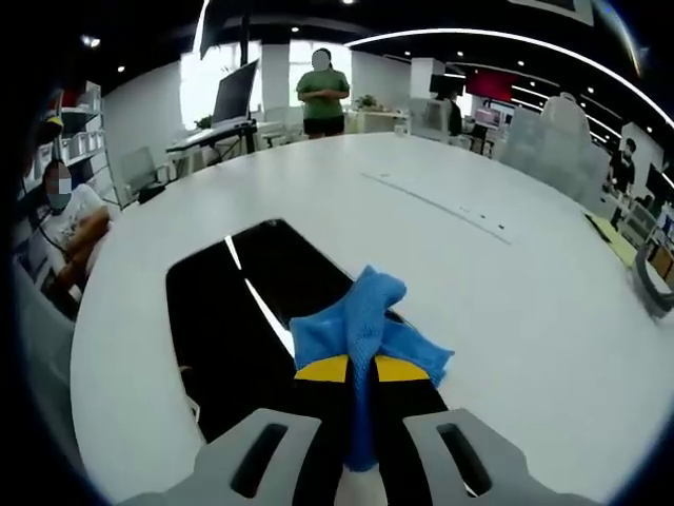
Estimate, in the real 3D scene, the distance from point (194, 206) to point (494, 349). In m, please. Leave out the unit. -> 0.473
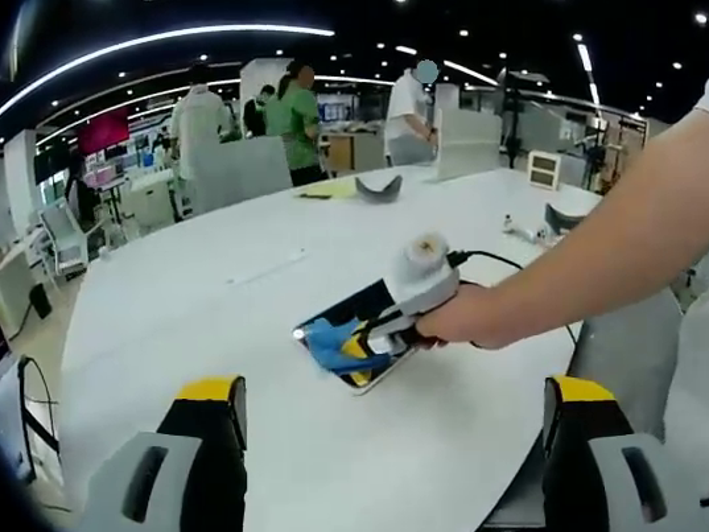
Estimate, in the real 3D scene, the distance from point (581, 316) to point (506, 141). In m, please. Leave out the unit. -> 2.290
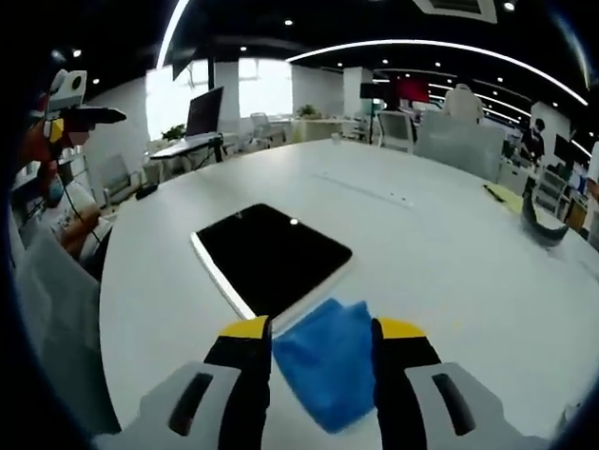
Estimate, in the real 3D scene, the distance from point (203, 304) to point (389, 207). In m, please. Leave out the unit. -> 0.359
